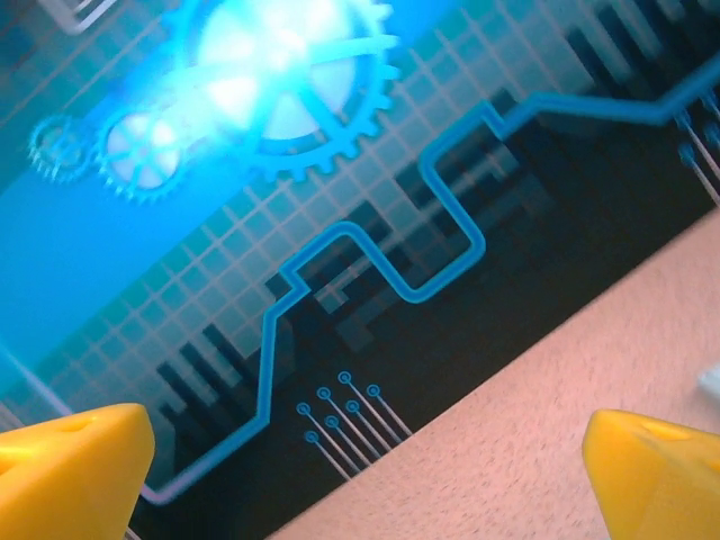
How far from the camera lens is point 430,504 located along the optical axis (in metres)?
0.47

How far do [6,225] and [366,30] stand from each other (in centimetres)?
52.4

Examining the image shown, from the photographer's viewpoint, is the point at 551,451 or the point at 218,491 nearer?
the point at 551,451

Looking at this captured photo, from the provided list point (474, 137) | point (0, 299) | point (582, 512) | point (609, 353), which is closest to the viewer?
point (582, 512)

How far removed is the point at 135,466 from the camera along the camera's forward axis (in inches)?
3.51

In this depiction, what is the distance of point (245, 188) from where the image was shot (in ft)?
1.83

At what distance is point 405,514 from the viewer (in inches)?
18.94

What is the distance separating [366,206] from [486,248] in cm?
16.4

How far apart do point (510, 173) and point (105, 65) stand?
1.697 ft

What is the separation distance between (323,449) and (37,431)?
58.3cm

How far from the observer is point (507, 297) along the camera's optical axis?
22.62 inches

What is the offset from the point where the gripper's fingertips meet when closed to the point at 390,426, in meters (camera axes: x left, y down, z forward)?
(-0.042, 0.184, 0.514)

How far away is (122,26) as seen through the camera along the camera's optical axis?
1.712 feet

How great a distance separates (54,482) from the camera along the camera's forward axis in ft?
0.22

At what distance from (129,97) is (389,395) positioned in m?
0.51

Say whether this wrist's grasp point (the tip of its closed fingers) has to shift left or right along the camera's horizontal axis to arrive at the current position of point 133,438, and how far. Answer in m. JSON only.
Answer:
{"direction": "left", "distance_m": 0.047}

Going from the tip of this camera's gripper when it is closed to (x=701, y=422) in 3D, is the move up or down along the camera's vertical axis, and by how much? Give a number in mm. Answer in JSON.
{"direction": "down", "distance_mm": 85}

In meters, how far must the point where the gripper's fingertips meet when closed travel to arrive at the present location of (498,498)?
0.39

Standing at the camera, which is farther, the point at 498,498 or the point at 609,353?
the point at 609,353

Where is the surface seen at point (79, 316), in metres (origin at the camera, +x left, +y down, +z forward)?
(0.380, 0.064, 0.588)

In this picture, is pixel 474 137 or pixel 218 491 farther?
pixel 218 491

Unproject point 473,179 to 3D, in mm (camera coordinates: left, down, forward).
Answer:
(-142, -113, 551)

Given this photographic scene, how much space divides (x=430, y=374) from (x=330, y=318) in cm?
15.5

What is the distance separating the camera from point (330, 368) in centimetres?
59.5

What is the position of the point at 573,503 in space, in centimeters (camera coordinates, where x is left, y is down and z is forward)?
(-17.5, 19.2, 35.6)

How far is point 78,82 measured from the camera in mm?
533

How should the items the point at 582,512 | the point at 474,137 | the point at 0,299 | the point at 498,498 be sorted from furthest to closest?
1. the point at 0,299
2. the point at 474,137
3. the point at 498,498
4. the point at 582,512
